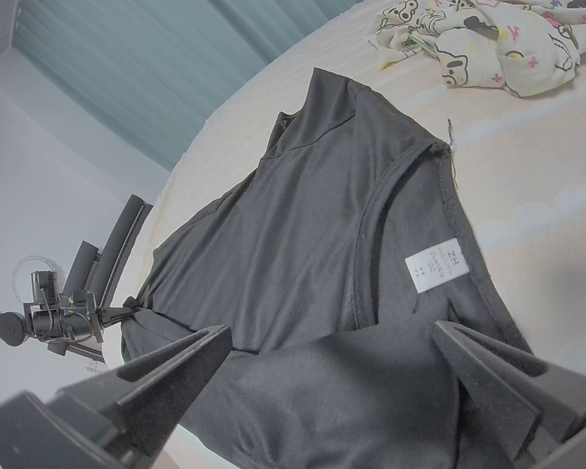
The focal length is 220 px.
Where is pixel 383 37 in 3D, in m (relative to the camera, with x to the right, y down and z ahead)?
(0.111, -0.261, 0.210)

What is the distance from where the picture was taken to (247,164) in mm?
376

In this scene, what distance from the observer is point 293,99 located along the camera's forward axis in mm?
398

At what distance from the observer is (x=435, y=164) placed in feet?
0.424

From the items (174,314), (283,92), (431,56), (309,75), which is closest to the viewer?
(431,56)

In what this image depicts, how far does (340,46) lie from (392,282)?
0.556 m

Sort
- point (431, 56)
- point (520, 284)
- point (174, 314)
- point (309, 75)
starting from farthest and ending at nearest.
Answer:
point (309, 75) > point (174, 314) > point (431, 56) > point (520, 284)

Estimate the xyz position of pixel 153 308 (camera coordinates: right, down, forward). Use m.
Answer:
(-0.261, 0.137, 0.371)

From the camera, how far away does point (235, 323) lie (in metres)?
0.195

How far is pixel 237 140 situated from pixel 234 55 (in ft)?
4.021

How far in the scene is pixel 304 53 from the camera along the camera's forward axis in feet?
1.980

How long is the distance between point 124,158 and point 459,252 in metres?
2.679

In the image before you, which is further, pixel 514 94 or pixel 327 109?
pixel 327 109

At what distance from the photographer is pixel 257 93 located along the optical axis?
0.685 m

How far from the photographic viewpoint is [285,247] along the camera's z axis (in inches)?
7.77

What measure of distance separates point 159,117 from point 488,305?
7.755 ft

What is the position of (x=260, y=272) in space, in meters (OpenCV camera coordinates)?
(-0.030, 0.035, 0.204)

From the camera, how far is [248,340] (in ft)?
0.574

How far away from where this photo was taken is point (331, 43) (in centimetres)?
47.1

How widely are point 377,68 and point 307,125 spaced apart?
13.6 centimetres

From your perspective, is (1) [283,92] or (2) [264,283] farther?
(1) [283,92]

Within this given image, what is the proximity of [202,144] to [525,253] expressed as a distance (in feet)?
3.413
